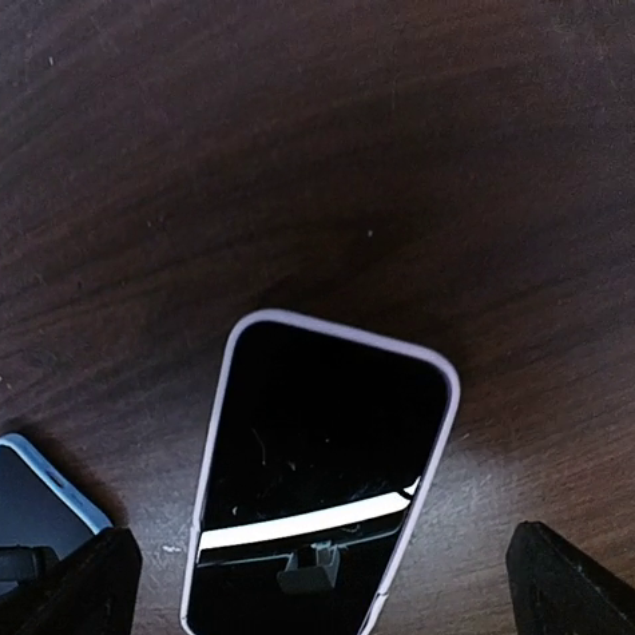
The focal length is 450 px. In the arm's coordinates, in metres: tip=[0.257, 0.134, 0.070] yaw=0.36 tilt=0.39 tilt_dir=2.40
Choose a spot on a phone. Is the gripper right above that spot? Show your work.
Phone: at (333, 415)
Going straight down, the gripper lands at: (351, 472)
Gap right in the picture ≈ -0.006 m
Gap up in the picture ≈ 0.019 m
Picture right, in the arm's axes = (cos(yaw), sin(yaw)) = (cos(0.36), sin(0.36)) = (0.936, 0.352)
Picture up, in the arm's axes = (-sin(yaw), cos(yaw)) = (-0.352, 0.936)
Move = gap right * picture right + gap up * picture up = -0.006 * (0.936, 0.352) + 0.019 * (-0.352, 0.936) = (-0.012, 0.016) m
Target = tip + move = (0.257, 0.134) + (-0.012, 0.016) = (0.245, 0.150) m
Distance to move = sqrt((-0.012)^2 + 0.016^2) = 0.02000 m
Lined up (within 0.02 m)? 0.02000 >= 0.02, so no
